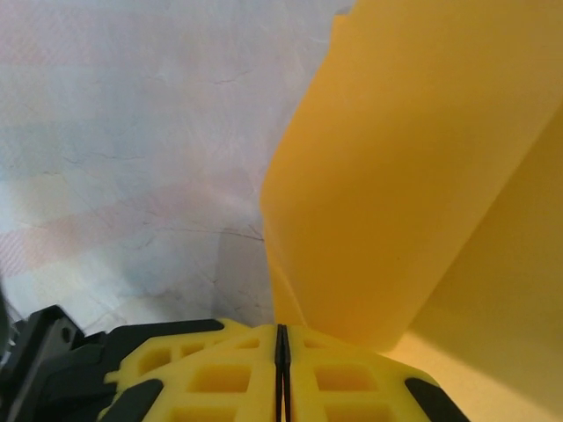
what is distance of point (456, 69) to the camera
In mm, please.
71 millimeters
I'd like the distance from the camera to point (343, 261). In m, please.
0.100 meters
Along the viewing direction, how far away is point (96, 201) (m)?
0.196 meters
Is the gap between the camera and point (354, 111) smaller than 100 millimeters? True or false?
True
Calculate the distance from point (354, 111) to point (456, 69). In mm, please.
24 millimeters
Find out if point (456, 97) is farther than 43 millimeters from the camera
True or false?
True
